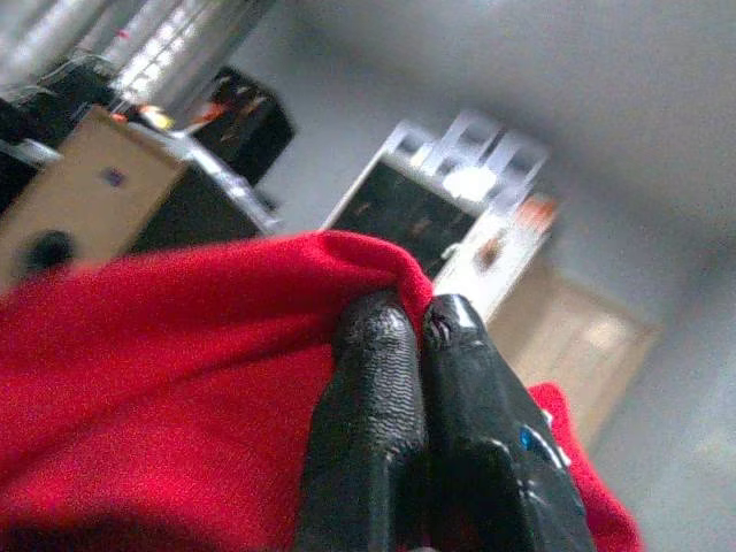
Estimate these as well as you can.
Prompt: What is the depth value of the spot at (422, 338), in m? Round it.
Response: Around 0.08m.

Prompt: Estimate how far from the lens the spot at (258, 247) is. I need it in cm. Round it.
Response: Around 9cm.

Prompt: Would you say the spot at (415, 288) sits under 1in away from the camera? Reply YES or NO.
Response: NO.

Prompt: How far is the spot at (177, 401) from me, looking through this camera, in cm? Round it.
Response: Around 9cm.

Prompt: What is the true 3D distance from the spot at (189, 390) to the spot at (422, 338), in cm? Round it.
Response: Around 5cm.

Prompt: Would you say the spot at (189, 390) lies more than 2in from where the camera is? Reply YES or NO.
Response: YES.

